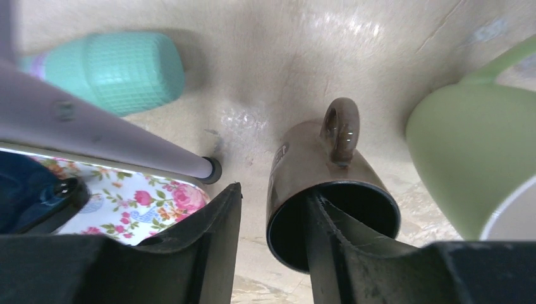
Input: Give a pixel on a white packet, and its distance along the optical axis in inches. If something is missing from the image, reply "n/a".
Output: n/a
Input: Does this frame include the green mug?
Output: yes
